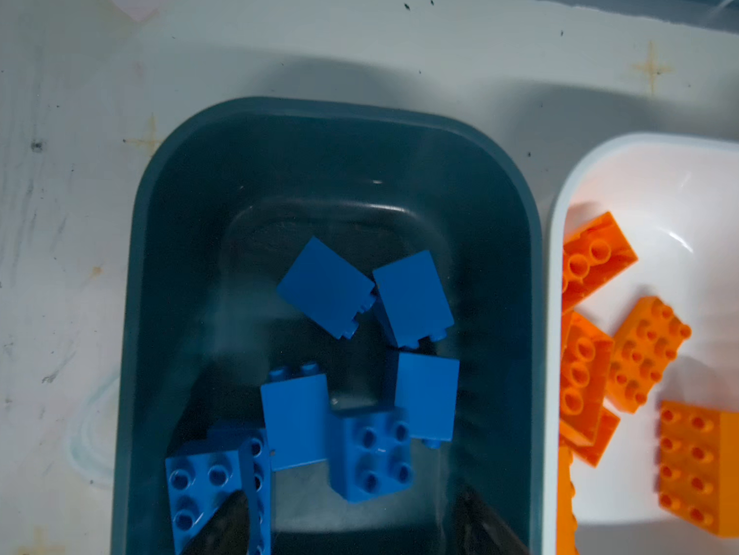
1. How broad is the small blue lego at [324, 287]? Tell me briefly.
Looks like 0.039 metres.
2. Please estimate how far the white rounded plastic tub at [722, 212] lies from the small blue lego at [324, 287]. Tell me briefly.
Just about 0.222 metres.
